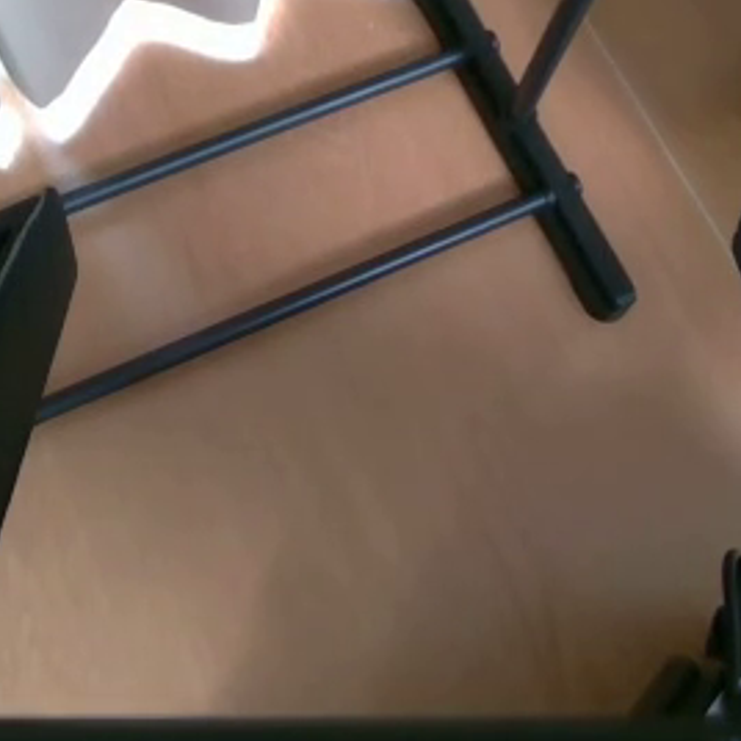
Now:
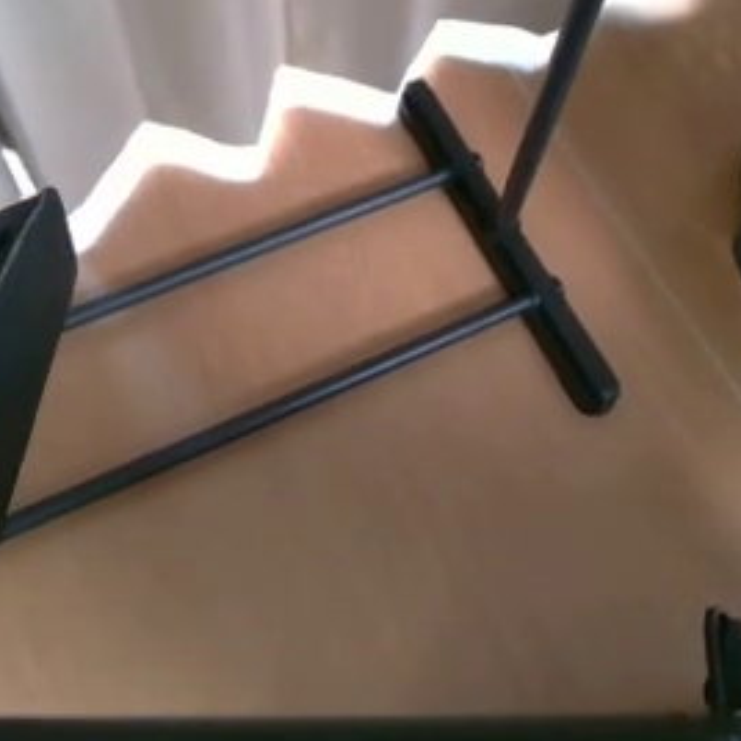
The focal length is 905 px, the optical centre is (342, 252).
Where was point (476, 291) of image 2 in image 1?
[486, 185]
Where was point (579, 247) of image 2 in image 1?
[598, 138]
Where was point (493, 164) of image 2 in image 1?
[509, 45]
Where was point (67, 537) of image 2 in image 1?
[55, 444]
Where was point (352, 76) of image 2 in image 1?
out of view
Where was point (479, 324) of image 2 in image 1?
[488, 224]
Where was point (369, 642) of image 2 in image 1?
[366, 552]
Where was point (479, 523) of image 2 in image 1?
[482, 433]
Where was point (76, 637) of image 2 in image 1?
[67, 545]
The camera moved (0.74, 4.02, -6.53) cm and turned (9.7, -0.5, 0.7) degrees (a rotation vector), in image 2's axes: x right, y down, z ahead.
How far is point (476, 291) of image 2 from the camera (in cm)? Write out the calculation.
In image 1: (486, 185)
Lens distortion: small
With the camera's turn undone = (486, 185) rotated by (-9.7, 0.5, -0.7) degrees = (494, 337)
Shift in y = 337 − 291 = 46 px
Pixels from centre = 337 − 252 = 85 px
Depth = (focal length × move down − pixels from centre × move ahead) / shift = (905 × 4.02 − 85 × (-6.53)) / 46 = (3638.1 − (-555.05)) / 46 = 4193.15 / 46 = 91.2 cm
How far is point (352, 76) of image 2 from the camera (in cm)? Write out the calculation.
In image 1: out of view, so can't triangulate
Depth ≈ 100.7 cm
